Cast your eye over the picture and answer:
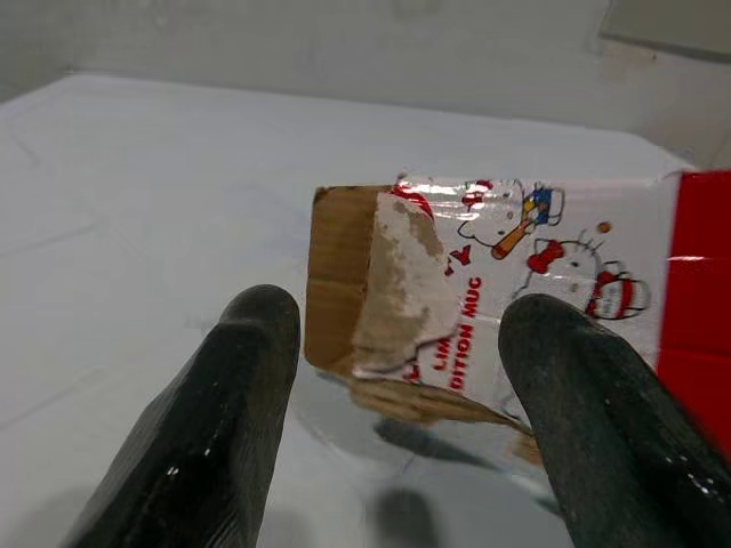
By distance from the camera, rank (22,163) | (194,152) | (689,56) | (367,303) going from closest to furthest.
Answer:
(367,303)
(22,163)
(194,152)
(689,56)

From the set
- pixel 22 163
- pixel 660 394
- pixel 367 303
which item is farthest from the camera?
pixel 22 163

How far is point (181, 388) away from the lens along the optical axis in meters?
0.065

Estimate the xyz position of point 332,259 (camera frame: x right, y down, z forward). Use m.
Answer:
(-0.013, -0.005, 0.159)

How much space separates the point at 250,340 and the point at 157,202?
0.911 feet

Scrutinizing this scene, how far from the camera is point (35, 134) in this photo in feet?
1.297

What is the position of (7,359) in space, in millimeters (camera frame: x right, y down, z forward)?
(-144, 33, 183)

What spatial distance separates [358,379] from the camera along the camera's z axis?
0.487 ft

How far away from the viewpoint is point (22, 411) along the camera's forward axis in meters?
0.164

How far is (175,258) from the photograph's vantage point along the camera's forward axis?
0.259 metres

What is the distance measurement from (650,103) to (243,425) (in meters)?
1.016

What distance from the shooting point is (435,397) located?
0.459 feet

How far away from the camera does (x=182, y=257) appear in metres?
0.260

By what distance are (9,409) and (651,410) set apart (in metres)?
0.196

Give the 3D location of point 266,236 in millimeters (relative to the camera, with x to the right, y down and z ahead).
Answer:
(-66, -24, 293)

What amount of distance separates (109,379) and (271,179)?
0.740 feet

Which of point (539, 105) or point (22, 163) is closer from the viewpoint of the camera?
point (22, 163)

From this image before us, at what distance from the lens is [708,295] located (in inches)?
4.57

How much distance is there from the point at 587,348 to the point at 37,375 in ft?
0.639

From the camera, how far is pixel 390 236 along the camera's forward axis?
0.495 feet

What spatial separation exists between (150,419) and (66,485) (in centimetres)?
11.4

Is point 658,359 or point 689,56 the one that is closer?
point 658,359

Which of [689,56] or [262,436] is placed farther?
[689,56]
